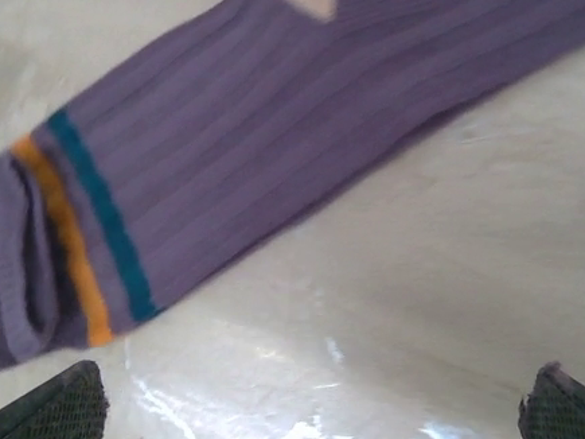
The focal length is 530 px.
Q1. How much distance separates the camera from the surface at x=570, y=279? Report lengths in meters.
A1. The estimated depth of the surface at x=570, y=279 from the camera is 0.154 meters.

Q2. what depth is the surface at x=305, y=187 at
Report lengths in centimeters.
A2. The camera is separated from the surface at x=305, y=187 by 17.8 centimeters.

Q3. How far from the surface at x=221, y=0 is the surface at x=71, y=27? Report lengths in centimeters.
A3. The distance separating the surface at x=71, y=27 and the surface at x=221, y=0 is roughly 7.2 centimeters.

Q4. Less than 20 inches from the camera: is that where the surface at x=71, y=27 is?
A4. yes

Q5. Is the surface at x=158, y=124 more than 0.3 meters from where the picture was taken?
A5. no

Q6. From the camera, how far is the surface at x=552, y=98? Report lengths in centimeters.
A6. In this image, the depth of the surface at x=552, y=98 is roughly 16.2 centimeters.

